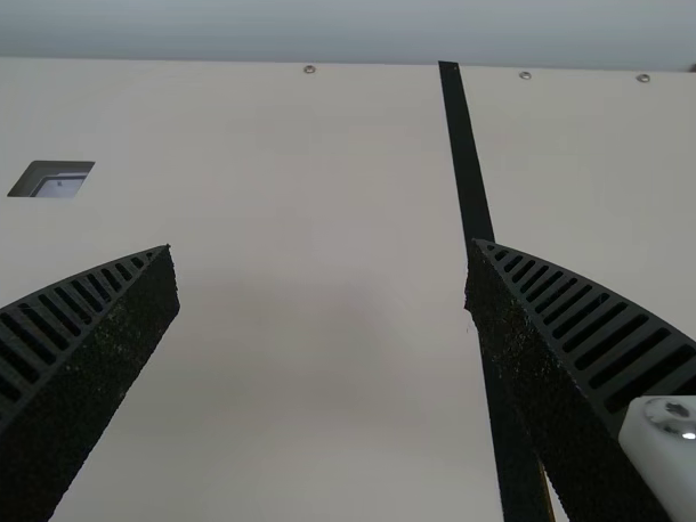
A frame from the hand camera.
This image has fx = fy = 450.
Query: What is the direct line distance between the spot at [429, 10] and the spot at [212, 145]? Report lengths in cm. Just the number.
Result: 31.5
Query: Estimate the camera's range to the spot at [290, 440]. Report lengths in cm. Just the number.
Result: 27.3
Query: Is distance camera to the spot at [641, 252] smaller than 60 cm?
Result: Yes.
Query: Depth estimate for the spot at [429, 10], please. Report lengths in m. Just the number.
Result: 0.541
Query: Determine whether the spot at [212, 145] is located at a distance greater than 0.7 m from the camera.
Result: No.
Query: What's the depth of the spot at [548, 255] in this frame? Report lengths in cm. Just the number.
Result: 36.6
